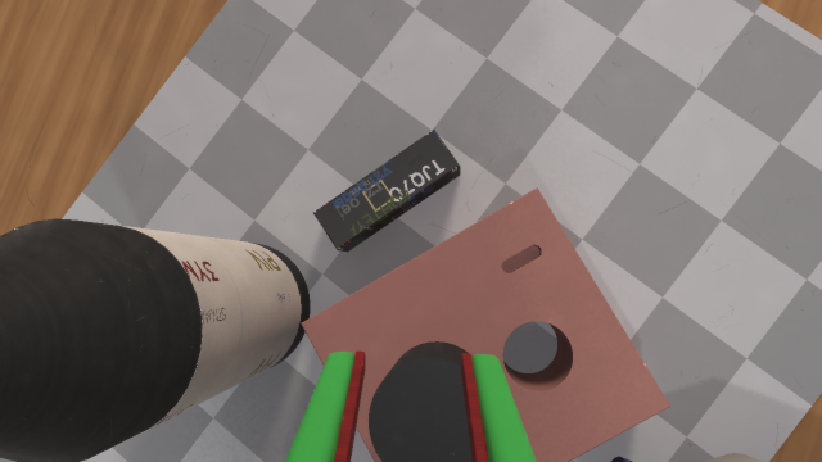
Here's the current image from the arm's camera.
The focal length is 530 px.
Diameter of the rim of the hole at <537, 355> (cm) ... 2.8 cm
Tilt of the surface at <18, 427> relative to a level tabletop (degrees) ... 62 deg
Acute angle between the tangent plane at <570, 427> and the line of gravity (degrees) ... 90 deg
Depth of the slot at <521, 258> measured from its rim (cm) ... 0.5 cm
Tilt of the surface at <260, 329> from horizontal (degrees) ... 90 deg
